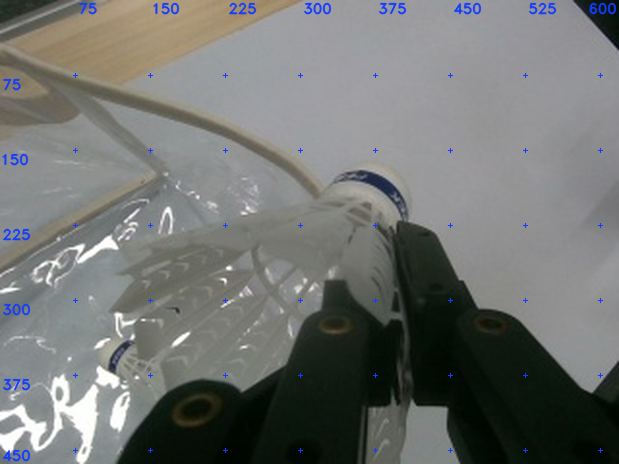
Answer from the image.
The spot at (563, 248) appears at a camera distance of 41.8 cm.
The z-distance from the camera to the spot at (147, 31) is 43.3 cm.
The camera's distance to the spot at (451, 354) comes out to 7.5 cm.
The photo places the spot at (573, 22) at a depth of 50.2 cm.
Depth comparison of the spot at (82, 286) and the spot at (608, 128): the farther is the spot at (608, 128).
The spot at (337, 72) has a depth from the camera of 43.4 cm.
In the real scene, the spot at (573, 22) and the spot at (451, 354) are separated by 60.3 cm, point to point.
